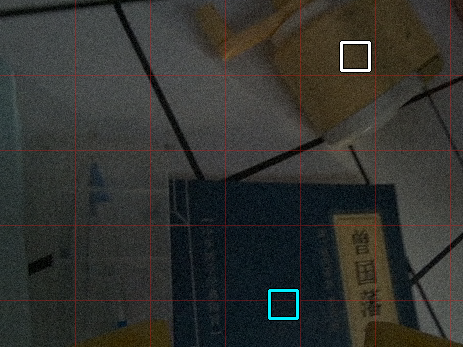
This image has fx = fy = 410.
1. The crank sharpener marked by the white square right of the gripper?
Yes
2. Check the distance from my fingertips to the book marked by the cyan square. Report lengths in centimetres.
9.1
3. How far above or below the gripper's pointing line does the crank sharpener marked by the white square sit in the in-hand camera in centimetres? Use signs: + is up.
4.4
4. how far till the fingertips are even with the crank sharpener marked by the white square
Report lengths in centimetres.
13.9
